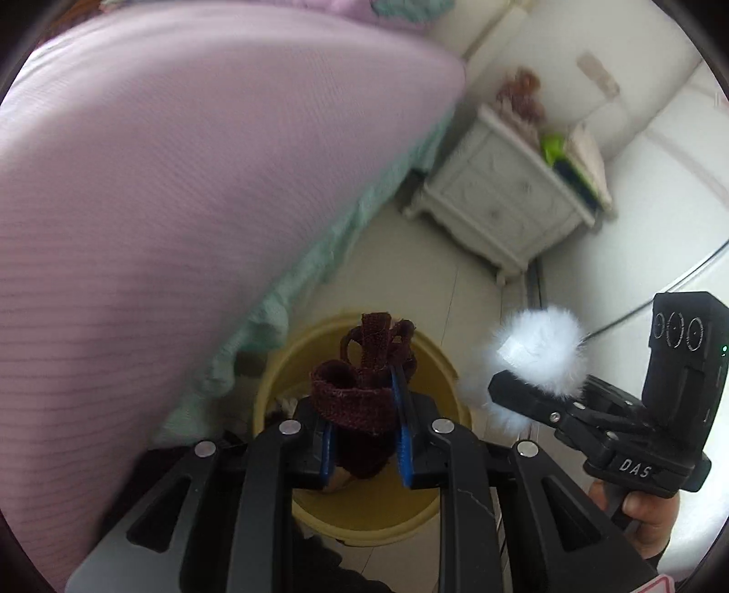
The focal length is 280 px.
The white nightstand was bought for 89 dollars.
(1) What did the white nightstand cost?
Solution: 89 dollars
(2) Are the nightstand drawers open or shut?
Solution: The nightstand drawers are shut.
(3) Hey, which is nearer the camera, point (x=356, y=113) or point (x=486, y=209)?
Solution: Point (x=356, y=113)
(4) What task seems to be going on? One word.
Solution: Tidying
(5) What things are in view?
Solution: A bed with a pink cover, a yellowish round container, a dark reddish-brown cloth item, a white nightstand with things on top, a fluffy white ball, a black device and a hand.
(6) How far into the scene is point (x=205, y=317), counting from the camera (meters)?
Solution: 0.086m
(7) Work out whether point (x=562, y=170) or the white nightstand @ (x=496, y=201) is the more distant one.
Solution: The white nightstand @ (x=496, y=201)
